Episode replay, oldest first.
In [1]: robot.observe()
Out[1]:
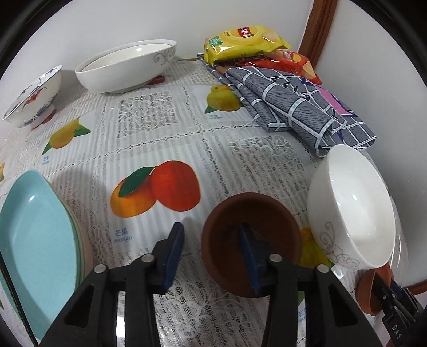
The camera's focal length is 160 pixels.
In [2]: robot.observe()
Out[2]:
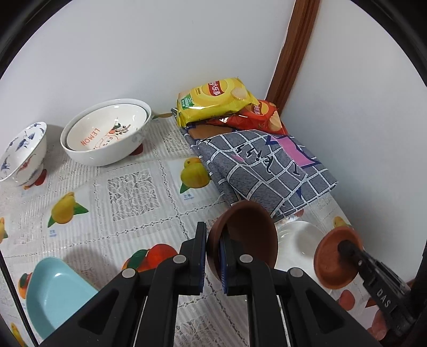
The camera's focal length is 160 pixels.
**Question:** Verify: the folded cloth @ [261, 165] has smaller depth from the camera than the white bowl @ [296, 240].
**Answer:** No.

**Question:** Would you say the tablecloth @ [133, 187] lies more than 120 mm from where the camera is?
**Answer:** Yes.

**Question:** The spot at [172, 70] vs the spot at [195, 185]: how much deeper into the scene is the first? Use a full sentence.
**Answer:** The spot at [172, 70] is farther from the camera than the spot at [195, 185] by 49 mm.

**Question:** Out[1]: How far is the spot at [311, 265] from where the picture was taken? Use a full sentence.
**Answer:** The camera sees the spot at [311, 265] at a depth of 118 mm.

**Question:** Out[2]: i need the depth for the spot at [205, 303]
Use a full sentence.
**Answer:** The depth of the spot at [205, 303] is 168 mm.

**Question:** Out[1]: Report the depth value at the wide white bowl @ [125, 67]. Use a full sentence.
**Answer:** The distance from the camera to the wide white bowl @ [125, 67] comes out to 158 mm.

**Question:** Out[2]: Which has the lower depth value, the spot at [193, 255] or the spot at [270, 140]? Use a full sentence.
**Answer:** Between the spot at [193, 255] and the spot at [270, 140], the one more in the foreground is the spot at [193, 255].

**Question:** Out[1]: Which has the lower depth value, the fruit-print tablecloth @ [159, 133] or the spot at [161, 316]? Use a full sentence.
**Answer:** In the depth comparison of the fruit-print tablecloth @ [159, 133] and the spot at [161, 316], the closer one is the spot at [161, 316].

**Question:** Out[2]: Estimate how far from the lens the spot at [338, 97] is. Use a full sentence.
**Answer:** Relative to the camera, the spot at [338, 97] sits at a depth of 317 mm.

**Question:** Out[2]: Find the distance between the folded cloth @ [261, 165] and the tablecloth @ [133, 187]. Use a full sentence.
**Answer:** Measured in 3D, the distance from the folded cloth @ [261, 165] to the tablecloth @ [133, 187] is 229 mm.

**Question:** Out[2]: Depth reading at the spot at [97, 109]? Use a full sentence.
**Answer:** The depth at the spot at [97, 109] is 284 mm.

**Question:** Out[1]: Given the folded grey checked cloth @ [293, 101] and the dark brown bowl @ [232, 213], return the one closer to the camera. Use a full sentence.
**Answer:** Looking at the folded grey checked cloth @ [293, 101] and the dark brown bowl @ [232, 213], what sits nearer the lens is the dark brown bowl.

